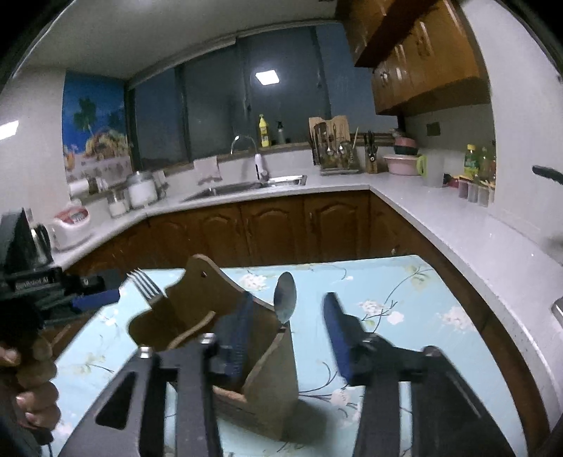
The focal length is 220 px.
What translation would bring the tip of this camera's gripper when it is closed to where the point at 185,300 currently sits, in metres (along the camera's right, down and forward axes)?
(-0.098, 0.021, 0.059)

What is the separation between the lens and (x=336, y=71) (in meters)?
1.359

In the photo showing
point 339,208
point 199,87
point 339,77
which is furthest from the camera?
point 199,87

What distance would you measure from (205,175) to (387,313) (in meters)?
1.727

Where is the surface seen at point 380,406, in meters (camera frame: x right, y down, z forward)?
(0.026, 0.046, 0.043)

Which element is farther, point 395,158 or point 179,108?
point 179,108

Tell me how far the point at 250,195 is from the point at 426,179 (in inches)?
36.19

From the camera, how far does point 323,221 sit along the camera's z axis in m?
1.160

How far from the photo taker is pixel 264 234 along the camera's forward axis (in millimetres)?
1229

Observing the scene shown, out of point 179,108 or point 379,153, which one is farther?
point 179,108

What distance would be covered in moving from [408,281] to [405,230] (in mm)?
323

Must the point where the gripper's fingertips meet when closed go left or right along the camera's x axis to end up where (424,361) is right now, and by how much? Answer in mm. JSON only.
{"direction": "right", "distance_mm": 51}

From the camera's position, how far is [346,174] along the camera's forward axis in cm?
142.3

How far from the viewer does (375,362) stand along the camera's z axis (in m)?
0.062

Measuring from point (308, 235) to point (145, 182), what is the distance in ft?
4.547

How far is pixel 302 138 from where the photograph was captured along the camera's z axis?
161.2 cm

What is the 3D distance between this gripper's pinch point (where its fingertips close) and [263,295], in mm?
289

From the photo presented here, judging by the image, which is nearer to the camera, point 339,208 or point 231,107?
point 339,208

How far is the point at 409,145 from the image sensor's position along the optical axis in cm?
117.9

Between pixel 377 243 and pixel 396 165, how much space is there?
0.631 meters

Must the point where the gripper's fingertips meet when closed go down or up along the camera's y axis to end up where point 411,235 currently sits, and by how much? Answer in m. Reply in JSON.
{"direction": "up", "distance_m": 0.053}

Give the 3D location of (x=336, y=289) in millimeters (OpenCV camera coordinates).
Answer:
(94, 90, 389)

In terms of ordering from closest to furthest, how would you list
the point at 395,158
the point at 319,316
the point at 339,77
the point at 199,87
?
the point at 319,316, the point at 395,158, the point at 339,77, the point at 199,87

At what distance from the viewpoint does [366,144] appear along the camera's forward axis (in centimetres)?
129.5

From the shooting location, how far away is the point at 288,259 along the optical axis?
4.194 ft

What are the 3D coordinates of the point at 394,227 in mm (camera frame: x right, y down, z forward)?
(409, -51, 746)

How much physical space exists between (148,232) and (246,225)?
28.87 inches
